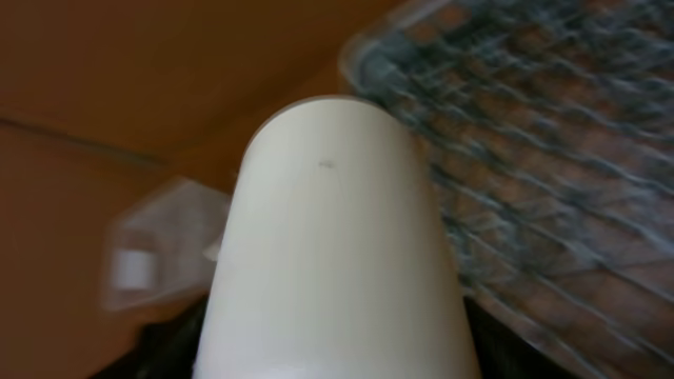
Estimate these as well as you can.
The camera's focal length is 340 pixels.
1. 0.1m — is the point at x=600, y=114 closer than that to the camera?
no
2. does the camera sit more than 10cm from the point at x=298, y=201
no
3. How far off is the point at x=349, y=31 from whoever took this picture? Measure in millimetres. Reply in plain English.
From where the picture was taken, the point at x=349, y=31 is about 526mm away.
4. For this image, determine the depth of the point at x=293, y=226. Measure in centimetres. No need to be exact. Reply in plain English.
Seen from the camera, the point at x=293, y=226 lies at a depth of 7cm.
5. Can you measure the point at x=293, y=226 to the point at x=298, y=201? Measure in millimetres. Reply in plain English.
A straight line from the point at x=293, y=226 to the point at x=298, y=201 would be 7mm long.
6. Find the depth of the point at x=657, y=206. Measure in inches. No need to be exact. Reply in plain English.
Along the camera's viewing axis, the point at x=657, y=206 is 11in out.
